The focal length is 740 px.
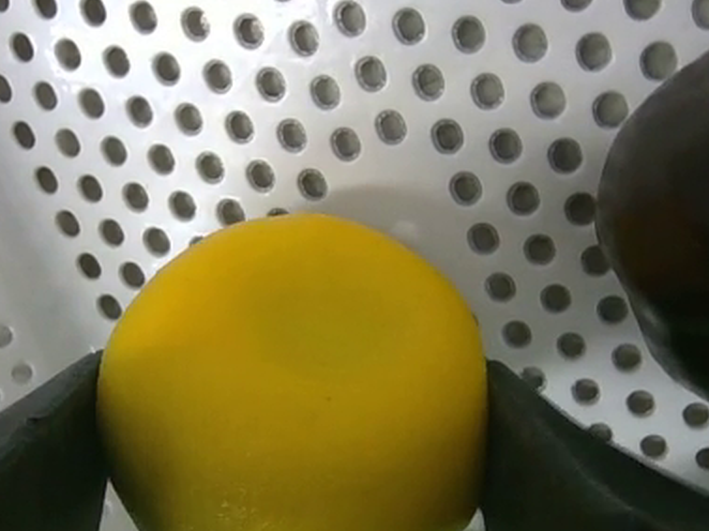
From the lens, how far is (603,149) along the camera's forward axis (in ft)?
0.501

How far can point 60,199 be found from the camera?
0.180 m

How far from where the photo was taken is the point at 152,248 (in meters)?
0.182

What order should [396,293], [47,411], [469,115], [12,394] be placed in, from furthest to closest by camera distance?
[12,394] > [469,115] > [396,293] > [47,411]

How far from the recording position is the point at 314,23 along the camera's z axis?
15.5 cm

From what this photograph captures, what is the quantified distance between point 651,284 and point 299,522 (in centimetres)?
6.5

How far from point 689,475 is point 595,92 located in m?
0.092

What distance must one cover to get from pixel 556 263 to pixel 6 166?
13.3cm

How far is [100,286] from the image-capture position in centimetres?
18.6

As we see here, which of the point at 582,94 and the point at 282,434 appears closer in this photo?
the point at 282,434

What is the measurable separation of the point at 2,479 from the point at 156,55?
4.09 inches

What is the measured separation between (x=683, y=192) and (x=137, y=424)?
3.57 inches

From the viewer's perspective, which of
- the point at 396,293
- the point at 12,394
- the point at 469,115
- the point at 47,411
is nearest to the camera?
the point at 47,411

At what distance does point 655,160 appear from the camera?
11.3 centimetres

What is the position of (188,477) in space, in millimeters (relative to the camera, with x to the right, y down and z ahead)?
(-26, 33, 113)

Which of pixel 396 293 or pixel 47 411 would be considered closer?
pixel 47 411

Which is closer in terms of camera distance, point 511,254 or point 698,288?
point 698,288

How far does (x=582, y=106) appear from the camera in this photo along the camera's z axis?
15.1 cm

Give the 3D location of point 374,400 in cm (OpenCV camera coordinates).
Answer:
(0.3, 2.2, 11.7)

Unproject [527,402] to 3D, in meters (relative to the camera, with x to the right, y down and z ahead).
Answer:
(0.027, 0.022, 0.117)

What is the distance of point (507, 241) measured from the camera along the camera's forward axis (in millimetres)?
163

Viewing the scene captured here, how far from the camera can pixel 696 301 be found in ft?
0.363

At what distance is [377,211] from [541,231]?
0.036 metres
